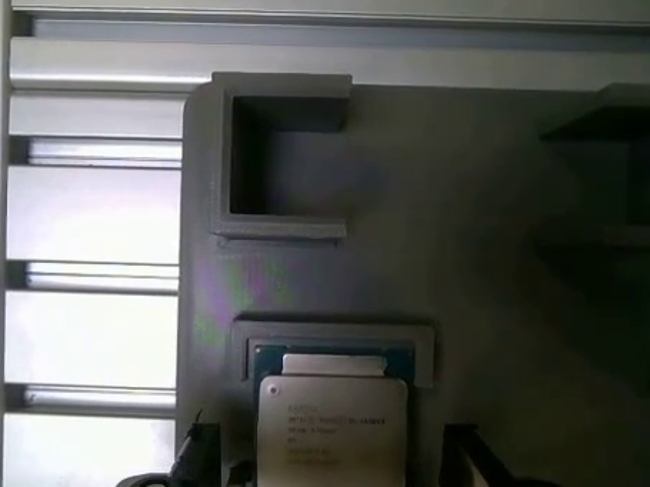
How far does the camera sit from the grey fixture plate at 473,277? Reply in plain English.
The distance between the lens and the grey fixture plate at 473,277 is 173 mm.
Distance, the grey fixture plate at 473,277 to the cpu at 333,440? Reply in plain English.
The grey fixture plate at 473,277 and the cpu at 333,440 sit about 64 mm from each other.
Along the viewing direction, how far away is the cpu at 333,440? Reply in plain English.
The z-distance from the camera to the cpu at 333,440 is 156 mm.
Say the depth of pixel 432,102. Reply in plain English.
Pixel 432,102 is at a depth of 175 mm.
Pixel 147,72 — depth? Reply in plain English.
The camera sees pixel 147,72 at a depth of 175 mm.
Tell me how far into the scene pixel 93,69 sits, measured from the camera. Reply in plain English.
The picture puts pixel 93,69 at a depth of 174 mm.
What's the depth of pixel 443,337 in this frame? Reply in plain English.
The camera's distance to pixel 443,337 comes out to 173 mm.
